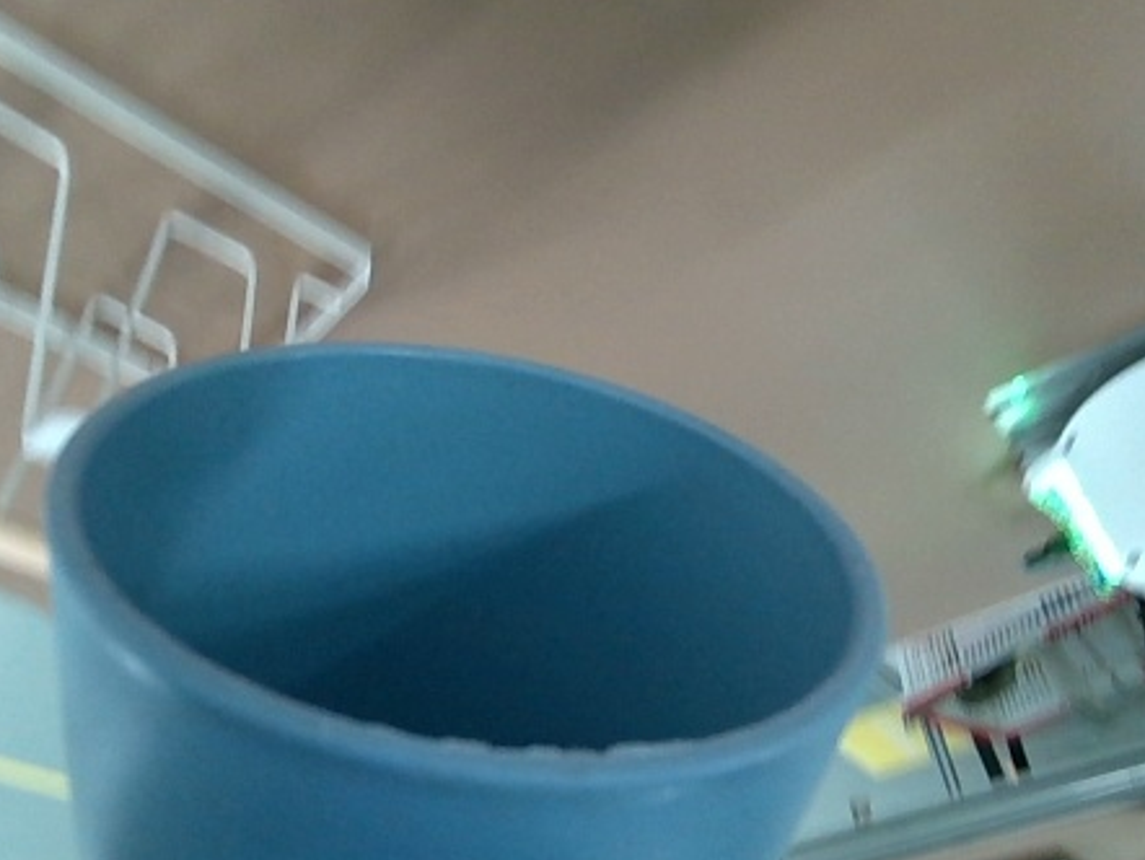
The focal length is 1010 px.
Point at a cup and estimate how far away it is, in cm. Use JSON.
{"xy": [449, 703], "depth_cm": 18.4}
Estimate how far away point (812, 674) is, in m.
0.137
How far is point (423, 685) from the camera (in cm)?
18.9
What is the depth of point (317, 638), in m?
0.167
